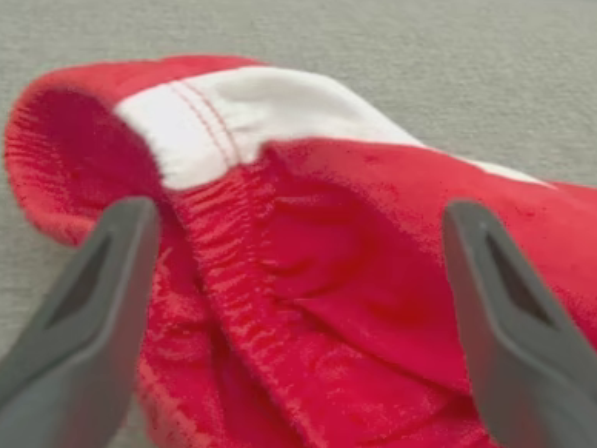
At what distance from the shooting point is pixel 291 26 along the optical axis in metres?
0.30

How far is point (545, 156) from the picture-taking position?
26.3 centimetres

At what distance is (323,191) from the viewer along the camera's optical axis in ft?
0.53

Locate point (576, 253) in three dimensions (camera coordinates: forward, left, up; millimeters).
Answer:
(154, -57, -6)

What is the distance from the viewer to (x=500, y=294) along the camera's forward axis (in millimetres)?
87

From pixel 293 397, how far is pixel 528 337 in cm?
9.2

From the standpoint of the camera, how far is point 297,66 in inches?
10.82

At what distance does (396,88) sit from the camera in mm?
277

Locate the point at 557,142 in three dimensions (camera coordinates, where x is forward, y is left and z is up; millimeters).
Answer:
(270, -95, 30)

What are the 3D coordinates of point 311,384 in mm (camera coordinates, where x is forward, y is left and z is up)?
(170, -3, -35)

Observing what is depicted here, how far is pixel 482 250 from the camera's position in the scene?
3.70 inches

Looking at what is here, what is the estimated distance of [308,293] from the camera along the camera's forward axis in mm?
175

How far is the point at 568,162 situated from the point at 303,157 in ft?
0.46

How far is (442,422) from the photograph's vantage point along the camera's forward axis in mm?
168
